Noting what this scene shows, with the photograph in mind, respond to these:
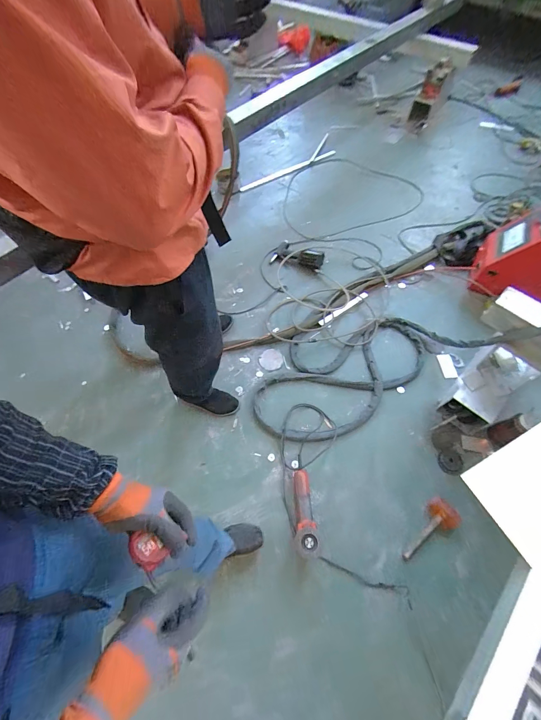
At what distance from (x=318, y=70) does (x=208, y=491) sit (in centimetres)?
231.2

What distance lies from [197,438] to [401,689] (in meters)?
0.99

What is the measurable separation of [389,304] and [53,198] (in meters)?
1.50

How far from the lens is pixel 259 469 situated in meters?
1.21

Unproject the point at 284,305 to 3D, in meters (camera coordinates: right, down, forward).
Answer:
(0.068, -0.274, 1.561)

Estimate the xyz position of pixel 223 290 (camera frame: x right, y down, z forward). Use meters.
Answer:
(-0.235, -0.351, 1.579)

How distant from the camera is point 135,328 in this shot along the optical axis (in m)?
1.48

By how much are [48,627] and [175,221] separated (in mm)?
560

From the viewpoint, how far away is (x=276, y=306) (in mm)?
1565

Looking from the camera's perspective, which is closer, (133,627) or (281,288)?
(133,627)

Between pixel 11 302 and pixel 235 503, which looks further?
pixel 11 302

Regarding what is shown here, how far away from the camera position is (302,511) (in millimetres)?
1075

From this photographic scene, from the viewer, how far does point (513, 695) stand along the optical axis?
495mm

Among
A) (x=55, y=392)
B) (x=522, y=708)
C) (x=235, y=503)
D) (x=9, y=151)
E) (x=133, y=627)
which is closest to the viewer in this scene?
(x=9, y=151)

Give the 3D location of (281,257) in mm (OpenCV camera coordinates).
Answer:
(58, -550, 1680)

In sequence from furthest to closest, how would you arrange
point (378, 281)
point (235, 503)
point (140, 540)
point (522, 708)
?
point (378, 281)
point (235, 503)
point (522, 708)
point (140, 540)

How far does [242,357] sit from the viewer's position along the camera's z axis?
1.43 m

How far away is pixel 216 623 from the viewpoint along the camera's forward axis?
0.98m

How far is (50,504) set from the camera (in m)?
0.40

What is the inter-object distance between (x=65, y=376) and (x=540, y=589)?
1.68 meters

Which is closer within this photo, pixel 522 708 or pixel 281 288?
pixel 522 708

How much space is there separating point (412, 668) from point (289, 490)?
1.912ft

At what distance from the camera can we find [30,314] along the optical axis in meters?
1.62
